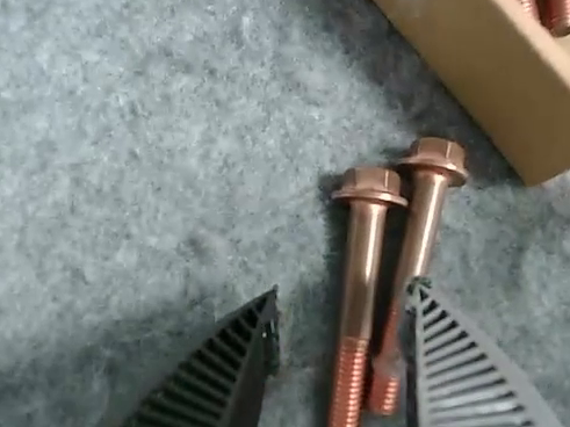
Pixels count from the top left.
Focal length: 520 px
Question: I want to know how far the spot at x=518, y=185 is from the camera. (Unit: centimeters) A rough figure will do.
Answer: Around 15 centimeters.

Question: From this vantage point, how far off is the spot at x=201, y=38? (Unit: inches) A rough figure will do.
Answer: Around 6 inches.

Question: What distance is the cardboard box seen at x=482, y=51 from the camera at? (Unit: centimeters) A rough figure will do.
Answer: Around 13 centimeters.

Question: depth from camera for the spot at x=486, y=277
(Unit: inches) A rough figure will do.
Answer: Around 6 inches.

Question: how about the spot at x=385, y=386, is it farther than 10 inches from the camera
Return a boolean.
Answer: False

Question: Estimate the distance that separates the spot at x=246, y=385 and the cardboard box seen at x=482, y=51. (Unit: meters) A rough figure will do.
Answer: Around 0.10 meters.

